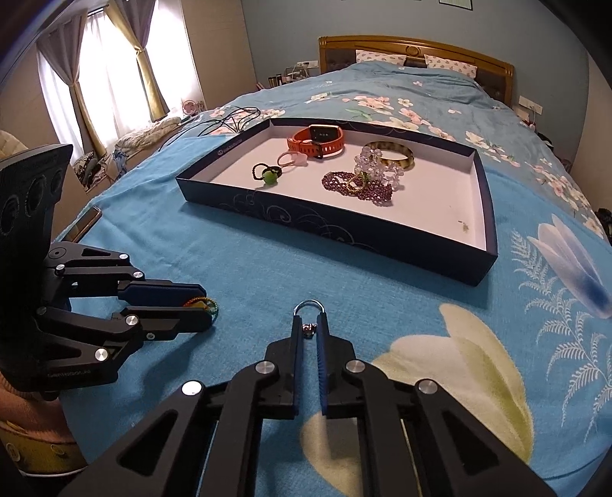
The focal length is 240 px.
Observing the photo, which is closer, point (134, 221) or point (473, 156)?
point (473, 156)

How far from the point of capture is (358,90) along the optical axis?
69.5 cm

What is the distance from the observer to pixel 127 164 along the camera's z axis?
56.83 inches

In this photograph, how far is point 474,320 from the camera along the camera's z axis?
11.6 centimetres

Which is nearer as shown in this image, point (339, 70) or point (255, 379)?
point (255, 379)

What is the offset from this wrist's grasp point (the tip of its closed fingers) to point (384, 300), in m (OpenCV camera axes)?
(0.045, -0.015, 0.006)

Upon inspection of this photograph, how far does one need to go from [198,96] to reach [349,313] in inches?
105.62

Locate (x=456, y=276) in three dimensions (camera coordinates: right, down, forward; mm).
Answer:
(99, 8, 133)

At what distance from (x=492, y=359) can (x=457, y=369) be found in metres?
0.03

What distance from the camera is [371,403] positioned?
6.1 cm

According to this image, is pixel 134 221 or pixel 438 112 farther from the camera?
pixel 438 112

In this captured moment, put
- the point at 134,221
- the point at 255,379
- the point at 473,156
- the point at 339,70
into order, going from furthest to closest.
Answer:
the point at 339,70, the point at 134,221, the point at 473,156, the point at 255,379

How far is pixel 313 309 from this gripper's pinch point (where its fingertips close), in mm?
13

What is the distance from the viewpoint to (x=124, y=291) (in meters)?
0.12

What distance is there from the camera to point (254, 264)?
165 mm

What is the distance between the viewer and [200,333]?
5.27 inches

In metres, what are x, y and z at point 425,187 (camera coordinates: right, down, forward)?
(0.116, -0.076, 0.202)

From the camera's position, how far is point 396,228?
13.2cm

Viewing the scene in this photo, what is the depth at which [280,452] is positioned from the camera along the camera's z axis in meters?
0.09

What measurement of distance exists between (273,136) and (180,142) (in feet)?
0.84

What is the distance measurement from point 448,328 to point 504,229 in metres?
0.13

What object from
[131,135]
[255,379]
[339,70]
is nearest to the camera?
[255,379]

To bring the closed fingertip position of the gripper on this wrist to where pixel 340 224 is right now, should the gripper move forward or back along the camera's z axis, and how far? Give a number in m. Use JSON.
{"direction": "forward", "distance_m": 0.024}

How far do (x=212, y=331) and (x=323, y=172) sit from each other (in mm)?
186

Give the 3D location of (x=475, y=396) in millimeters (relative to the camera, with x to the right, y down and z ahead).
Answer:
(90, 71, 87)

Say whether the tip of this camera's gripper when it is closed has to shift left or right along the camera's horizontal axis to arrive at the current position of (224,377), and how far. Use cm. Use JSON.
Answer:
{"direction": "left", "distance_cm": 4.7}

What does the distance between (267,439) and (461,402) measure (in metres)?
0.10
